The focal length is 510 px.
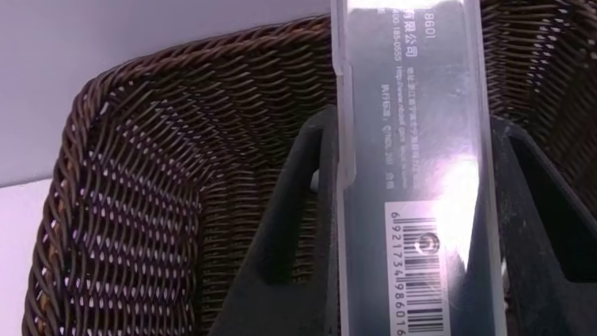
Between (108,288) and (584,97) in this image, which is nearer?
(584,97)

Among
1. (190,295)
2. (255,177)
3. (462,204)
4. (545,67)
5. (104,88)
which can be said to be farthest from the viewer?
(255,177)

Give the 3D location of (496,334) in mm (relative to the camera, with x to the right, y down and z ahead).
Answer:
(55, 46, 137)

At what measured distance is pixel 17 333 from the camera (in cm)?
38.4

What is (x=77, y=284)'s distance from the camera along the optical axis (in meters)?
0.275

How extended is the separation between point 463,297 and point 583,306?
0.157ft

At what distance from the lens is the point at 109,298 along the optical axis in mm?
287

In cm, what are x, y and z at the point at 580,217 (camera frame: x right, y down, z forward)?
(6.6, 1.2, 11.2)

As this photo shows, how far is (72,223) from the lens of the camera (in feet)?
0.922

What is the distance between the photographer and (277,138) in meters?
0.353

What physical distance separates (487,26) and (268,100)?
14.0 centimetres

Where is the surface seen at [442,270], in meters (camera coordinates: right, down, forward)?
(0.041, 0.029, 0.141)

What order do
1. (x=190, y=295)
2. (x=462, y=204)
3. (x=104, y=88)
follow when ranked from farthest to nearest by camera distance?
1. (x=190, y=295)
2. (x=104, y=88)
3. (x=462, y=204)

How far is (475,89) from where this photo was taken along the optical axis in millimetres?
146

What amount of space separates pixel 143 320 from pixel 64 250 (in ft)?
0.200

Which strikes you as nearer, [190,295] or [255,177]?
[190,295]

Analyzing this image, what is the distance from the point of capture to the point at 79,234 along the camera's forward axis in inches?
11.12

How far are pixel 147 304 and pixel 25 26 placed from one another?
0.171m

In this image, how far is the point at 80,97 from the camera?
0.314m

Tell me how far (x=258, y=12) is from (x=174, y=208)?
14.1 centimetres

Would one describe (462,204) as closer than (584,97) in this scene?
Yes

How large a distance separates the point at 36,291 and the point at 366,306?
0.187 metres

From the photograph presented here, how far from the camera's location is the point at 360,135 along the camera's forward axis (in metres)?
0.149
